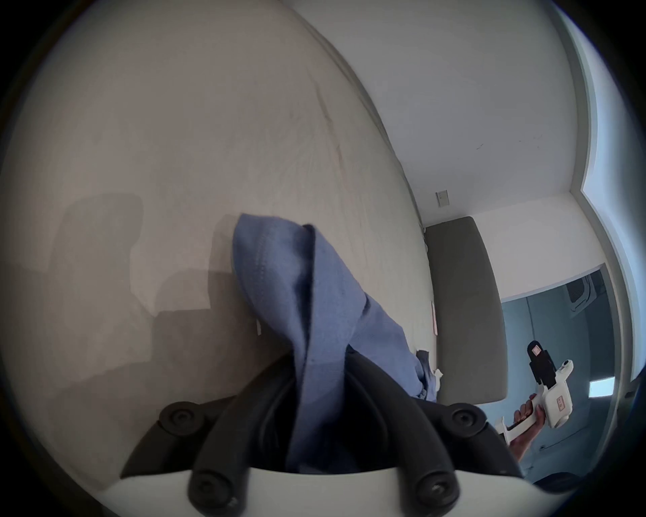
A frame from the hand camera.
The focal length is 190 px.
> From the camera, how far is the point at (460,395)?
Around 30.9 in.
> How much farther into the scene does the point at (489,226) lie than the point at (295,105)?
The point at (489,226) sits 42.2 in further back.
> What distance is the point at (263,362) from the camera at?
Close to 3.8 in.
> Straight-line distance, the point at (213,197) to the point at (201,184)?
Just about 0.4 in.
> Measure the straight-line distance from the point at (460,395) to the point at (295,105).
They're about 58.6 in apart.
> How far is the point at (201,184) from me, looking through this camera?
The camera is 3.5 in from the point at (201,184).
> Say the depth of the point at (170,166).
It's about 2.9 in away.
